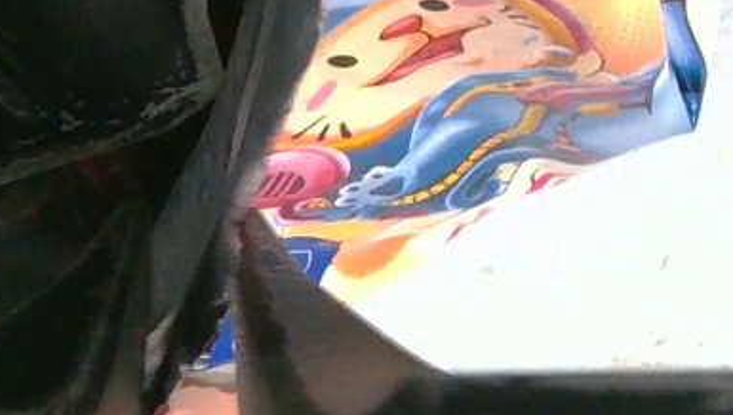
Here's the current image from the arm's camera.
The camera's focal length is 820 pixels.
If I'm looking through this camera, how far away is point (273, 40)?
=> From the viewpoint of this photo, point (273, 40) is 10.5 cm away.
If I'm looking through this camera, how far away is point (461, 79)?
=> From the viewpoint of this photo, point (461, 79) is 21.1 cm away.
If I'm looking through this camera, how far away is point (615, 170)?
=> From the viewpoint of this photo, point (615, 170) is 37.4 cm away.
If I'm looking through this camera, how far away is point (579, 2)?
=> From the viewpoint of this photo, point (579, 2) is 15.9 cm away.
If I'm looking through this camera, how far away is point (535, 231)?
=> From the viewpoint of this photo, point (535, 231) is 39.9 cm away.
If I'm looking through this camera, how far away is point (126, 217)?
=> From the viewpoint of this photo, point (126, 217) is 13.1 cm away.
